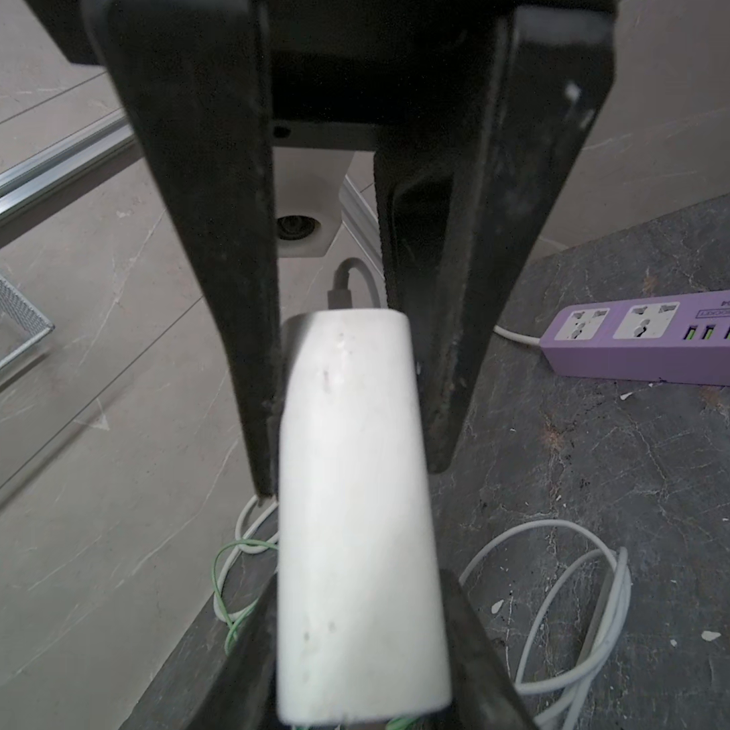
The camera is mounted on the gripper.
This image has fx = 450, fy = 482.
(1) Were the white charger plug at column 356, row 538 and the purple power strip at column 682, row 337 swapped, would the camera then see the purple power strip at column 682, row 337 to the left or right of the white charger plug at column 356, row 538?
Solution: left
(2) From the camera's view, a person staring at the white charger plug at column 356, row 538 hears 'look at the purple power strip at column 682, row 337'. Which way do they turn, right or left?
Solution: right
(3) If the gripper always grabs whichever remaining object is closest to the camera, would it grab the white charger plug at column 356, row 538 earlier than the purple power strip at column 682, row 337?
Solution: yes
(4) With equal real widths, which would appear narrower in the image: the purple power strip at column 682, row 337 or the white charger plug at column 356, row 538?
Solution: the purple power strip
